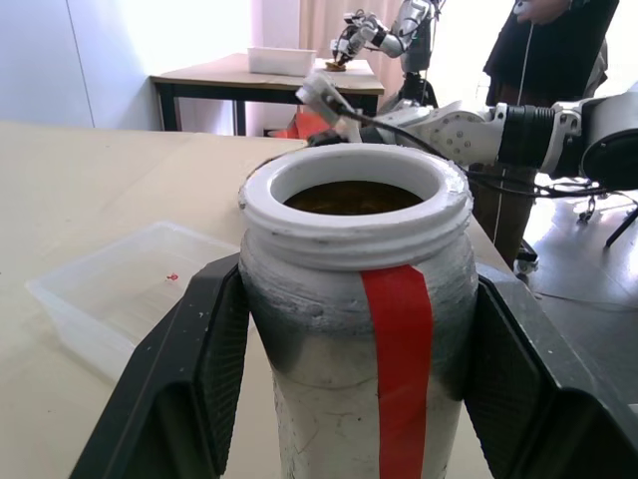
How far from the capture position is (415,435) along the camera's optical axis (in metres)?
0.077

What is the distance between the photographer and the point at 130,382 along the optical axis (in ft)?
0.200

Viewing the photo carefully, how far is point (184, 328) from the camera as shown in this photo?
6.7cm

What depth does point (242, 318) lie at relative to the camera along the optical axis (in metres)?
0.087

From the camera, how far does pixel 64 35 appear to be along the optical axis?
842 mm

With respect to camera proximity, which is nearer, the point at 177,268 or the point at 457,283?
the point at 457,283

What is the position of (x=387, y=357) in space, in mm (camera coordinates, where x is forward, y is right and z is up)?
(66, 12, -20)

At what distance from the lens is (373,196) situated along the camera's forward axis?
0.091 metres

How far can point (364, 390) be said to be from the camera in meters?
0.070

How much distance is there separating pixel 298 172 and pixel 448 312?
0.143ft

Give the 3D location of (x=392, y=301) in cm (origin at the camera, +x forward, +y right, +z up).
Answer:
(6.3, 1.2, -1.0)

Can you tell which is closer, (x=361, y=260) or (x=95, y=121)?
(x=361, y=260)

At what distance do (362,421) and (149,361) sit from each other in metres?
0.041

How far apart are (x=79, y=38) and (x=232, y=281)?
1.061 meters

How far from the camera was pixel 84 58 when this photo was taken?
89.4cm

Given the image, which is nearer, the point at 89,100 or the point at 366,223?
the point at 366,223

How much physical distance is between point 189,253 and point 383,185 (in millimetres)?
279

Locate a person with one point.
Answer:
(542, 40)
